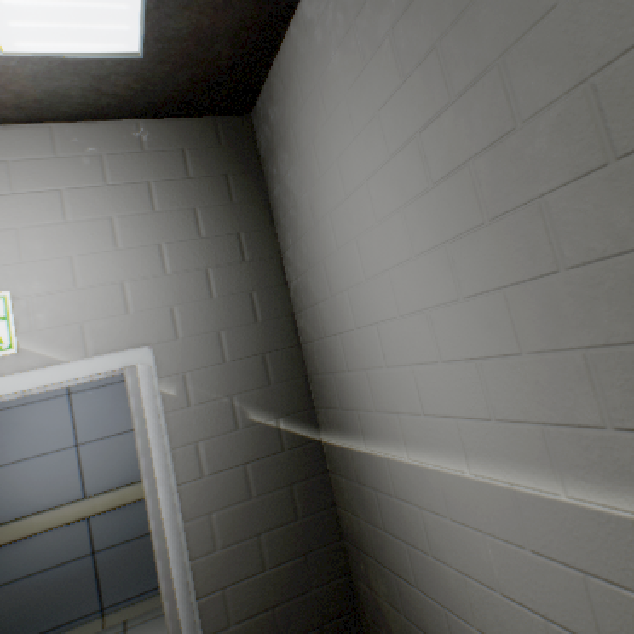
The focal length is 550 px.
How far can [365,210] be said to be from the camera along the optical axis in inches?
76.2

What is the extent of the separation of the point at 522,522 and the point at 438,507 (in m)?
0.46

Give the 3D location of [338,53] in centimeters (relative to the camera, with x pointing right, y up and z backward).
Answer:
(8, 96, -188)

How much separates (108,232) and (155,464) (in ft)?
3.75

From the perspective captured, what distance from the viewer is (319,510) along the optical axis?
2936 mm

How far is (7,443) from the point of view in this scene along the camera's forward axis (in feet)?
18.0

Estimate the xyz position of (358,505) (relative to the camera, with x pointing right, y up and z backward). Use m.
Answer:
(0.21, -0.85, -2.63)

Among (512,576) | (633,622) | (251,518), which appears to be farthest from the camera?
(251,518)

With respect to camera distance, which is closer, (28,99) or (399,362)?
(399,362)

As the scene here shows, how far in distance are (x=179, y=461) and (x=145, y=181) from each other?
1396 mm

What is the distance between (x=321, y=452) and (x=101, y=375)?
1144 mm

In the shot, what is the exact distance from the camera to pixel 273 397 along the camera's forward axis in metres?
2.93

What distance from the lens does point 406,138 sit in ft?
5.16

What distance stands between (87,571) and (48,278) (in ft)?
12.7

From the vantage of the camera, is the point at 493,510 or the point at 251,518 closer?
the point at 493,510

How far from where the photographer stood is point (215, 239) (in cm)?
293

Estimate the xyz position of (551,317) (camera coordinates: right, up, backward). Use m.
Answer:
(0.52, 0.00, -1.18)

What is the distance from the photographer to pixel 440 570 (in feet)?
6.45

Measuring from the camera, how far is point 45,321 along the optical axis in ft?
8.73

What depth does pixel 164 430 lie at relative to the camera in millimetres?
2739

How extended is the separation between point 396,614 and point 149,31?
8.57ft

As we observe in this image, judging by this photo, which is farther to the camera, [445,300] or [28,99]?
[28,99]

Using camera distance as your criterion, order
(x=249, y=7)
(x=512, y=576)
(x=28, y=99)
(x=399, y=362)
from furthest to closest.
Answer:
(x=28, y=99) > (x=249, y=7) > (x=399, y=362) > (x=512, y=576)
